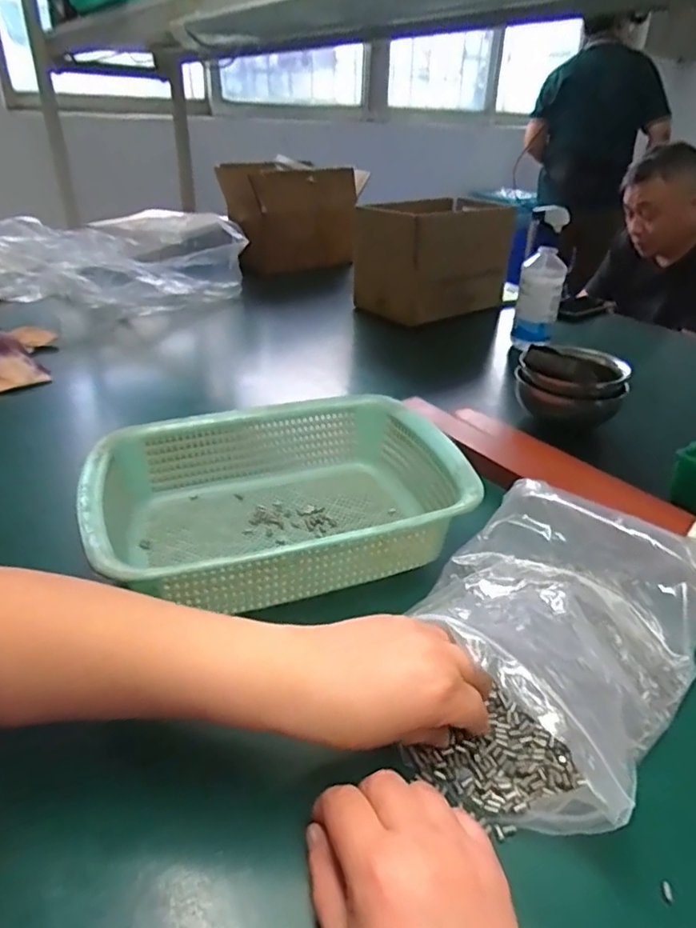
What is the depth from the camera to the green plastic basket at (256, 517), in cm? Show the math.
Edges: (81, 541), (481, 479)
Actual size parallel to the image plane ≈ 34.8 cm
Size in pixels = √((481 − 81)² + (541 − 479)²) = 405 px
Focal length ≈ 590 px
Depth = focal length × actual size / size in pixels = 590 × 34.8 / 405 = 50.7 cm
